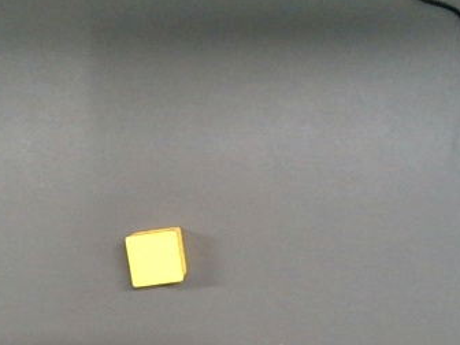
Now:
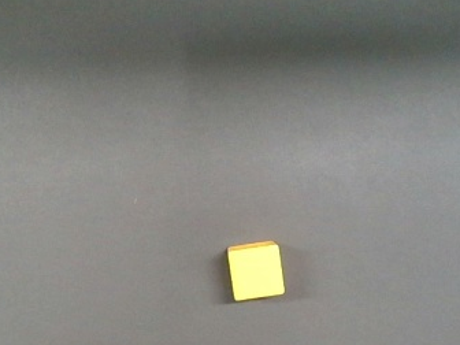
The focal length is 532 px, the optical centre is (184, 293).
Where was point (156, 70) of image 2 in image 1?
[61, 51]
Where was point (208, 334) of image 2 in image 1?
[116, 320]
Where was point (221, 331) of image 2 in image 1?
[128, 318]
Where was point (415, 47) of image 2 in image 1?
[323, 28]
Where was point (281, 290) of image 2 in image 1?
[181, 278]
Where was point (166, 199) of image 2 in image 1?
[72, 182]
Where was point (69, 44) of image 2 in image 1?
out of view
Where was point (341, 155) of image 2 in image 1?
[248, 139]
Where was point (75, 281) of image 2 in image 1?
out of view
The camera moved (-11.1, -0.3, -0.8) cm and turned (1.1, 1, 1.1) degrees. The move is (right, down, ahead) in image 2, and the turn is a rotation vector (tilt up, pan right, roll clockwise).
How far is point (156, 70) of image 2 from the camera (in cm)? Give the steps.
Same point in image 1: (61, 51)
Lens distortion: small
Without the rotation = (61, 51) rotated by (-1.1, -1, -1.1) degrees = (48, 65)
Parallax in x = 48 − 156 = -108 px
Pixels from centre = 48 − 184 = -136 px
Depth = (focal length × move right − pixels from centre × move ahead) / parallax = (532 × (-11.1) − (-136) × (-0.8)) / (-108) = (-5905.2 − 108.8) / (-108) = -6014 / (-108) = 55.7 cm
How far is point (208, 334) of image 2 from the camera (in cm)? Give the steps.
Same point in image 1: (116, 320)
Lens distortion: small
Without the rotation = (116, 320) rotated by (-1.1, -1, -1.1) degrees = (107, 332)
Parallax in x = 107 − 208 = -101 px
Pixels from centre = 107 − 184 = -77 px
Depth = (focal length × move right − pixels from centre × move ahead) / parallax = (532 × (-11.1) − (-77) × (-0.8)) / (-101) = (-5905.2 − 61.6) / (-101) = -5966.8 / (-101) = 59.1 cm
